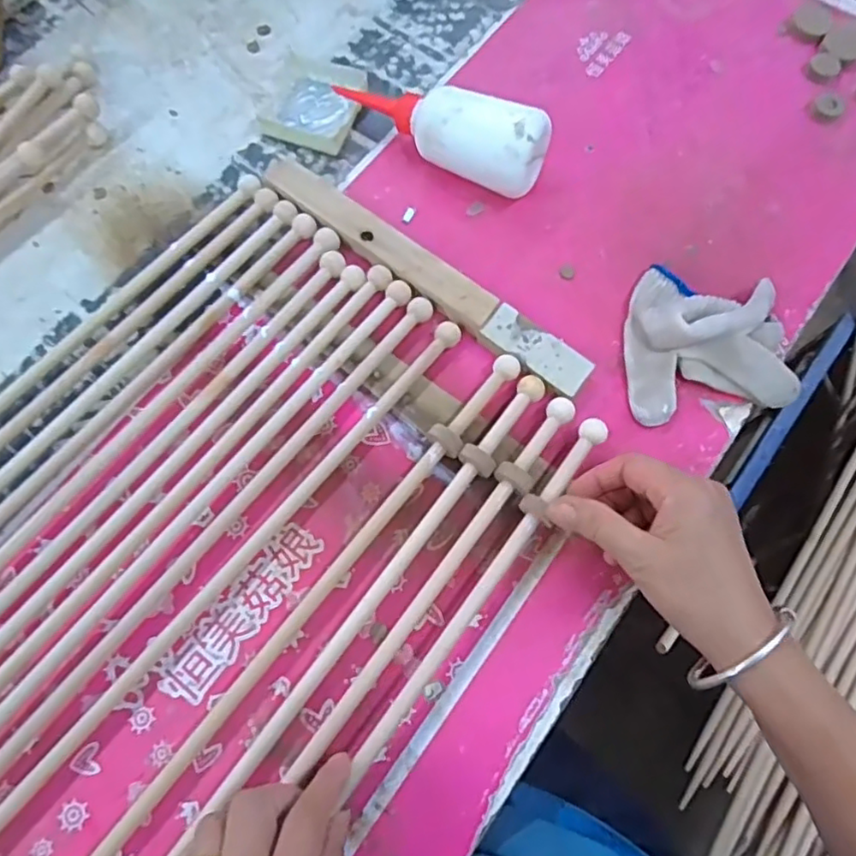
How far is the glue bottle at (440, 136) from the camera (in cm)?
48.2
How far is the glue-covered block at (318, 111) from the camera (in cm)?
51.8
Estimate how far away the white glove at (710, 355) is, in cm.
43.8
